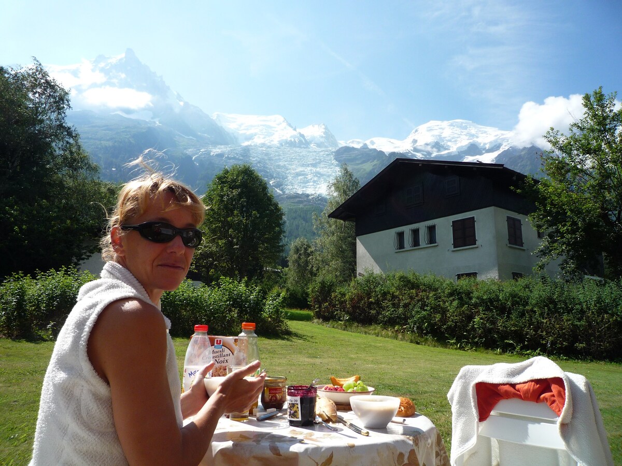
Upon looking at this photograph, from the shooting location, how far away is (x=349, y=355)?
519 inches

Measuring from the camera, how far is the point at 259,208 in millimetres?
41125

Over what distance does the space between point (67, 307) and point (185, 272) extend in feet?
42.0

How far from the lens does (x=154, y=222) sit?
1733 millimetres

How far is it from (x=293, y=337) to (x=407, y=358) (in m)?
4.38

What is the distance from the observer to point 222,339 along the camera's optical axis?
8.12 ft

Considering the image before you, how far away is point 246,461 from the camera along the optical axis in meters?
1.81

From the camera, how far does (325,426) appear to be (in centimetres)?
215

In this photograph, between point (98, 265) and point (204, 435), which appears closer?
point (204, 435)

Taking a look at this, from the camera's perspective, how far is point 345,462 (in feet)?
5.88

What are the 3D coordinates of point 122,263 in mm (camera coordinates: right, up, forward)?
(-746, -122, 1724)

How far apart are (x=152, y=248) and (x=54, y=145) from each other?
120 ft

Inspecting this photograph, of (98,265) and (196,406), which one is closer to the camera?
(196,406)

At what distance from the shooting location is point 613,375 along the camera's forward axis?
455 inches

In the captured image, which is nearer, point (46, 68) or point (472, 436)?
point (472, 436)

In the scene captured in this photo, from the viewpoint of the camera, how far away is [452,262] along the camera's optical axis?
24.2 m

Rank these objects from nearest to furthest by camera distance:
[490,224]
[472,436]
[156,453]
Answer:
1. [156,453]
2. [472,436]
3. [490,224]

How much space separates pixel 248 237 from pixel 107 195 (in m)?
14.2

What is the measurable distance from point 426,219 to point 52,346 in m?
20.6

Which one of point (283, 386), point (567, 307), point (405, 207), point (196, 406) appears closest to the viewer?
point (196, 406)

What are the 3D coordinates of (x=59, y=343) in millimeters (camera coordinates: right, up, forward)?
(-811, -357, 1405)

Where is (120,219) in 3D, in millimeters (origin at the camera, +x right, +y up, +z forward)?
(-765, 53, 1747)

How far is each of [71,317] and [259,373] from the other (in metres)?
1.25
